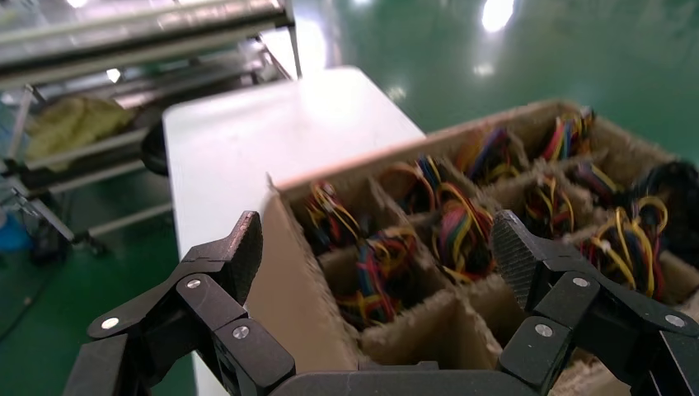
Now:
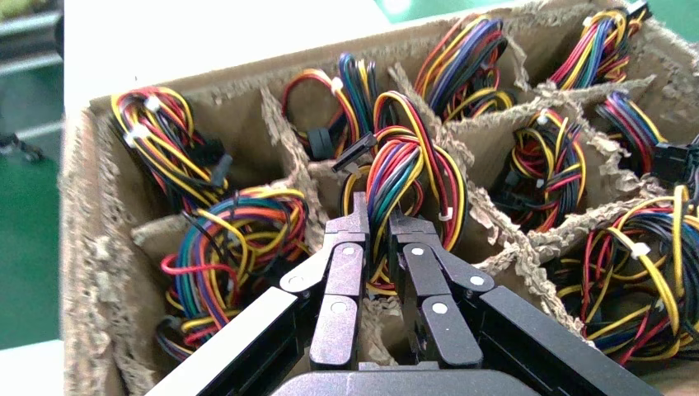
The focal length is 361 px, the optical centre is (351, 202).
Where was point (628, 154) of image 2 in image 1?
[596, 199]
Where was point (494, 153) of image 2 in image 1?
[513, 205]
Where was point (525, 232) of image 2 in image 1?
hidden
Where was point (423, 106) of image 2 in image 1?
[465, 180]
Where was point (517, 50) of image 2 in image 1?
[517, 142]
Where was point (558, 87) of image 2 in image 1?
[547, 161]
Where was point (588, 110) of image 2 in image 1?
[568, 173]
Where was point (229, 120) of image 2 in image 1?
[348, 197]
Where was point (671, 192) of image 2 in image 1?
[623, 217]
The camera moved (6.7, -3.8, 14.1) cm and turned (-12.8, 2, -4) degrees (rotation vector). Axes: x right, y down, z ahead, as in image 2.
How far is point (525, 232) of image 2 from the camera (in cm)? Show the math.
In image 1: hidden, so can't triangulate
Estimated depth: about 24.6 cm
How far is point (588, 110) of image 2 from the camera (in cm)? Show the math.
In image 1: (568, 173)
Lens distortion: small
Corrected for the turn = (568, 173) rotated by (12.8, -2, 4) degrees = (564, 106)
Shift in x = 564 - 588 = -24 px
Pixels from centre = 564 - 351 = 213 px
Depth = (focal length * move right - pixels from centre * move ahead) / shift = (361 * 6.7 - 213 * 14.1) / (-24) = (2418.7 - 3003.3) / (-24) = -584.6 / (-24) = 24.4 cm
